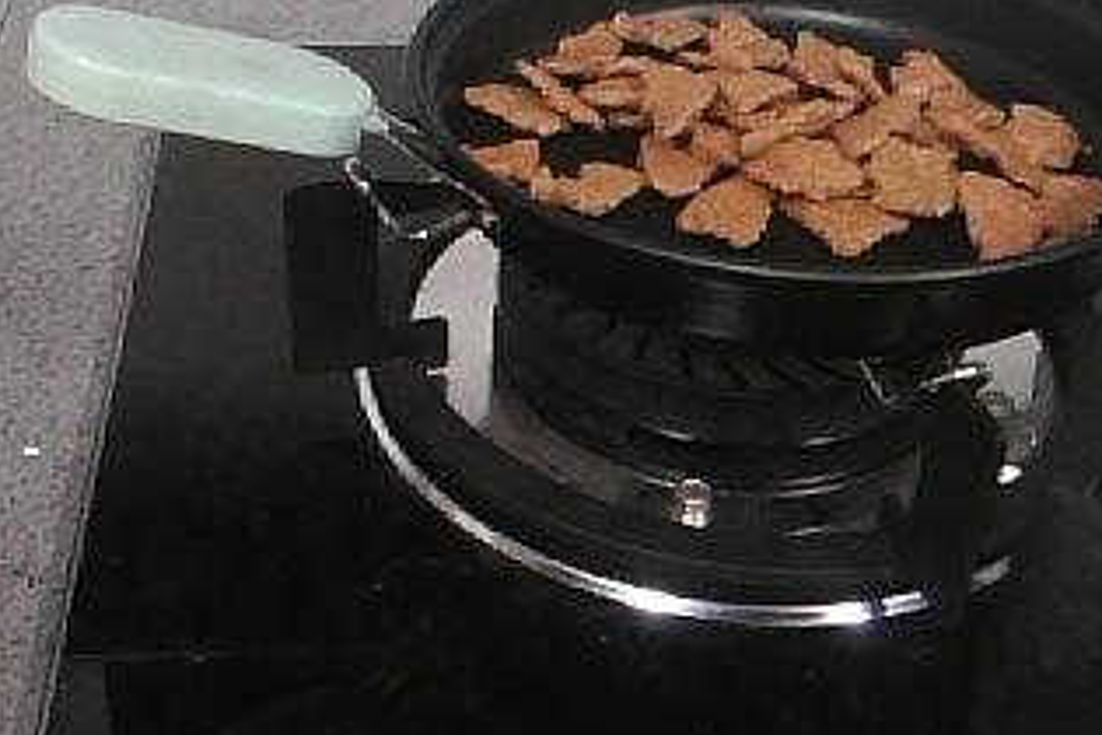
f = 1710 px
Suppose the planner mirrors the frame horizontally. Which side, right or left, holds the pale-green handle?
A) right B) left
A) right
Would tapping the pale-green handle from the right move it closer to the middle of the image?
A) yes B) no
B) no
